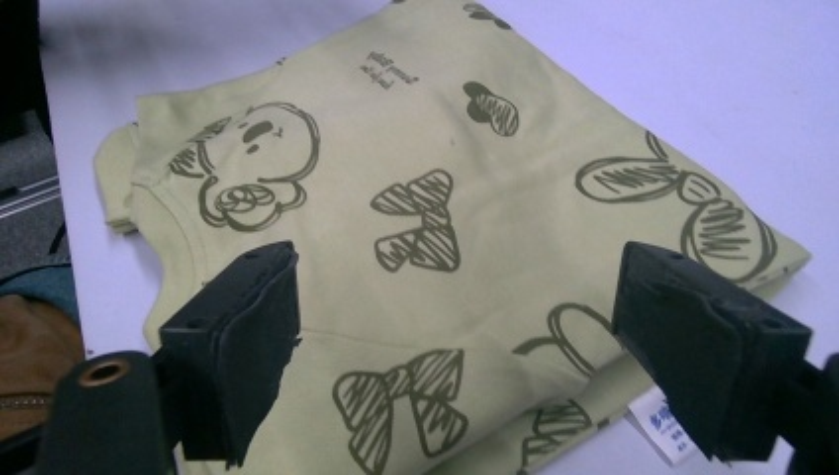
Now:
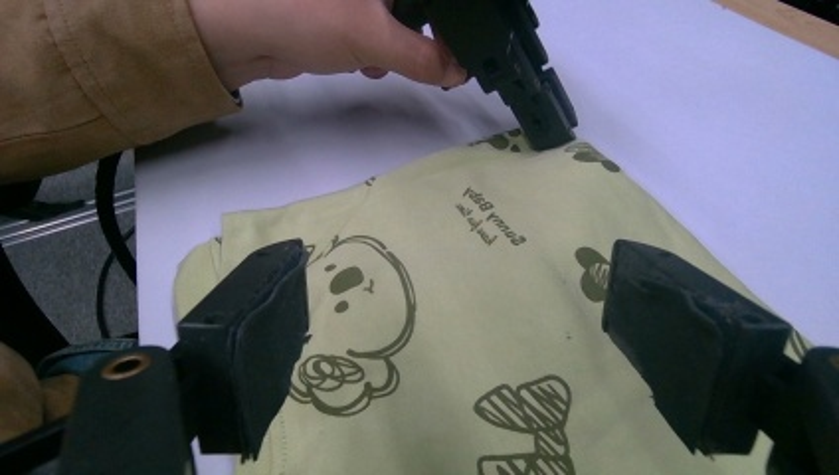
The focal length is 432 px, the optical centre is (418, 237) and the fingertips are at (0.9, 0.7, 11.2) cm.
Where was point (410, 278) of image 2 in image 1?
[316, 122]
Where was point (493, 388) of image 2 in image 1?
[387, 187]
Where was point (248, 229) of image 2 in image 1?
[164, 107]
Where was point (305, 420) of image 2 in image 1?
[223, 240]
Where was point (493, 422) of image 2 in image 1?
[387, 212]
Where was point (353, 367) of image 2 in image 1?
[264, 191]
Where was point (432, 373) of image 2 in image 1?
[334, 186]
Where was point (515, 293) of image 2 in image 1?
[409, 121]
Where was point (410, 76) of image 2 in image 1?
out of view
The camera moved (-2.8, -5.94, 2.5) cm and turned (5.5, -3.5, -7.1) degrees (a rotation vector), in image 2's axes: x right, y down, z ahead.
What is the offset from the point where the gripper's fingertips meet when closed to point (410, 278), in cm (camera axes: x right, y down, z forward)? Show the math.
In image 1: (316, 122)
Lens distortion: small
With the camera's turn undone = (316, 122) rotated by (-5.5, 3.5, 7.1) degrees = (357, 157)
Parallax in y = 157 - 278 = -121 px
Pixels from centre = 157 - 237 = -80 px
Depth = (focal length * move down - pixels from centre * move ahead) / parallax = (432 * (-5.94) - (-80) * 2.5) / (-121) = (-2566.08 - (-200)) / (-121) = -2366.08 / (-121) = 19.6 cm
Right of the camera = (x - centre x) * depth / focal length = (410 - 418) * 19.6 / 432 = -0.4 cm
Down from the camera = (y - centre y) * depth / focal length = (278 - 237) * 19.6 / 432 = 1.9 cm
Offset = (right, down, depth) - fingertips = (-0.4, 1.9, 19.6) - (0.9, 0.7, 11.2) = (-1.3, 1.2, 8.4) cm
Between the fingers? no
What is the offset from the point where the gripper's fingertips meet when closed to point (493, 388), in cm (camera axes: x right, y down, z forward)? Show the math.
In image 1: (387, 187)
Lens distortion: small
With the camera's turn undone = (387, 187) rotated by (-5.5, 3.5, 7.1) degrees = (417, 227)
Parallax in y = 227 - 388 = -161 px
Pixels from centre = 227 - 237 = -10 px
Depth = (focal length * move down - pixels from centre * move ahead) / parallax = (432 * (-5.94) - (-10) * 2.5) / (-161) = (-2566.08 - (-25)) / (-161) = -2541.08 / (-161) = 15.8 cm
Right of the camera = (x - centre x) * depth / focal length = (493 - 418) * 15.8 / 432 = 2.7 cm
Down from the camera = (y - centre y) * depth / focal length = (388 - 237) * 15.8 / 432 = 5.5 cm
Offset = (right, down, depth) - fingertips = (2.7, 5.5, 15.8) - (0.9, 0.7, 11.2) = (1.8, 4.8, 4.6) cm
Between the fingers? no
